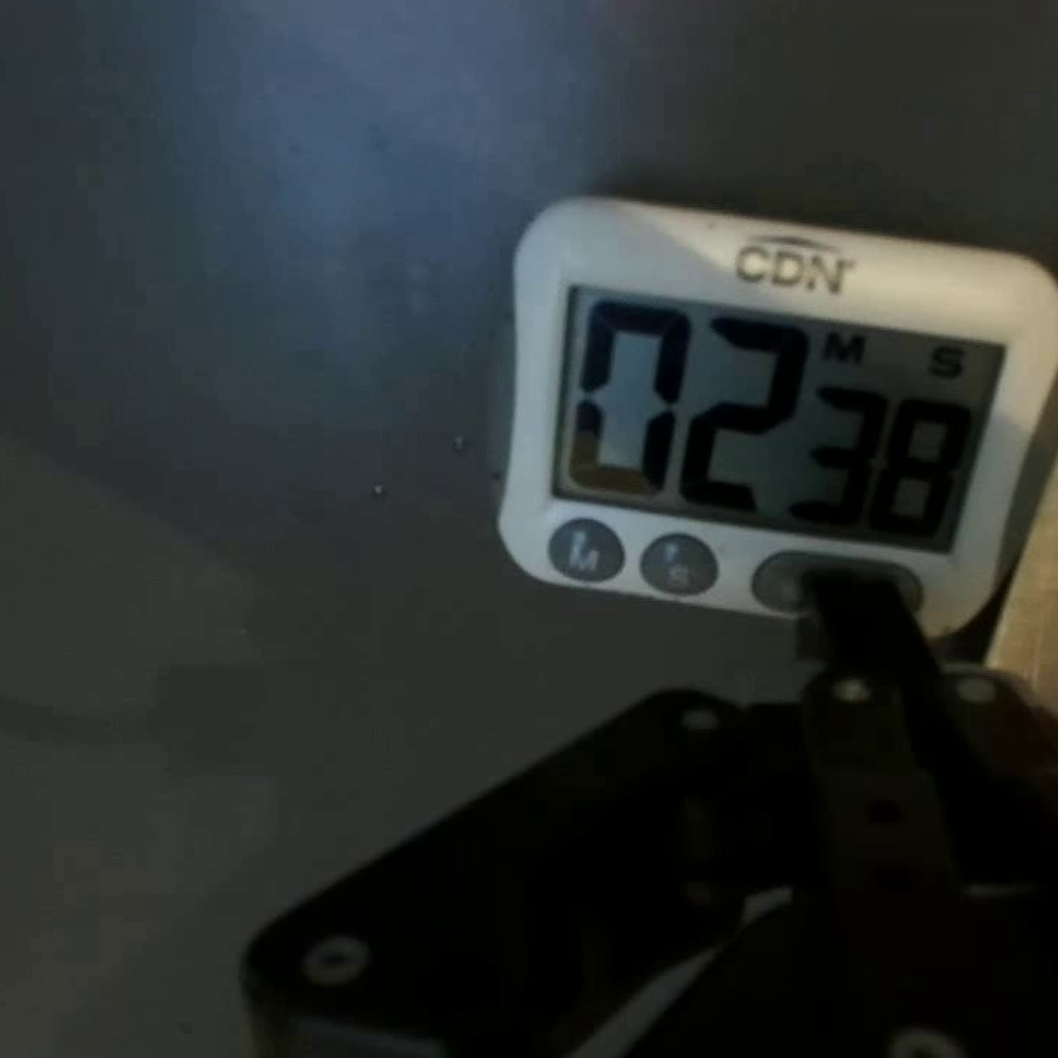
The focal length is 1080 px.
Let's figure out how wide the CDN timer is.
About 7.7 centimeters

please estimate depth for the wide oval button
About 17.0 centimeters

